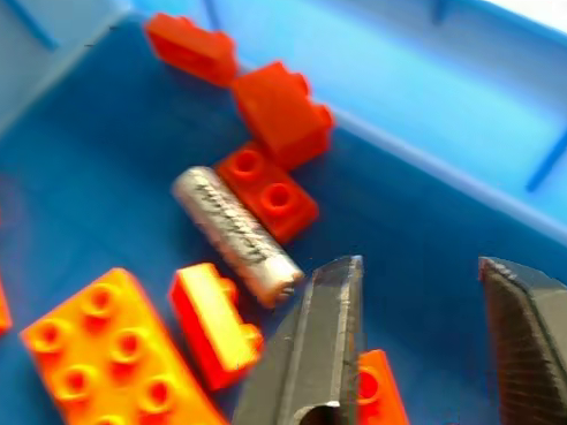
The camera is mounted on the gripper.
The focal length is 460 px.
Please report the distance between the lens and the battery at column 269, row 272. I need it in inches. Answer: 5.2
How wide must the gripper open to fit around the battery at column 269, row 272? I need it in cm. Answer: 1.5
